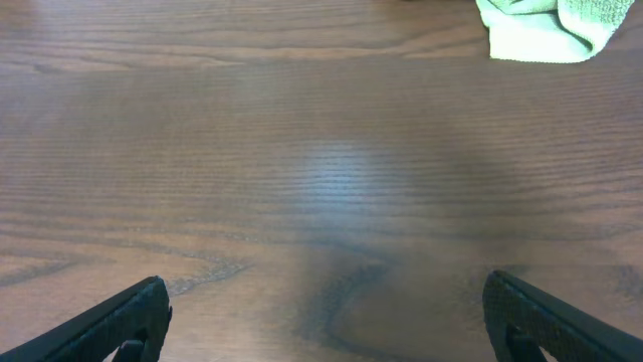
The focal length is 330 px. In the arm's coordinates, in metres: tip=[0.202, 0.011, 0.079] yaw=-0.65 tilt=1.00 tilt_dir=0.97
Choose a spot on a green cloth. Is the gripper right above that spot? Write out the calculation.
Green cloth: pixel (544, 30)
Going straight down, the gripper lands at: (330, 338)
Error right in the picture ≈ 0.180 m
Error up in the picture ≈ 0.229 m
Picture right, in the arm's axes = (cos(yaw), sin(yaw)) = (cos(-0.65), sin(-0.65)) = (0.796, -0.605)
Picture up, in the arm's axes = (-sin(yaw), cos(yaw)) = (0.605, 0.796)
Move = error right * picture right + error up * picture up = 0.180 * (0.796, -0.605) + 0.229 * (0.605, 0.796) = (0.282, 0.073) m
Goal = tip + move = (0.202, 0.011) + (0.282, 0.073) = (0.484, 0.084) m
Length of the move = sqrt(0.282^2 + 0.073^2) = 0.291 m
Lined up (within 0.02 m)? 0.291 >= 0.02, so no
